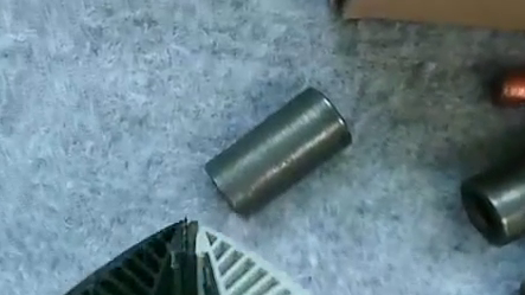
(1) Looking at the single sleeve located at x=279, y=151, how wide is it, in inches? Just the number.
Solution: 0.6
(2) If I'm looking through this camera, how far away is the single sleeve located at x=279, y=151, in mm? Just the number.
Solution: 125
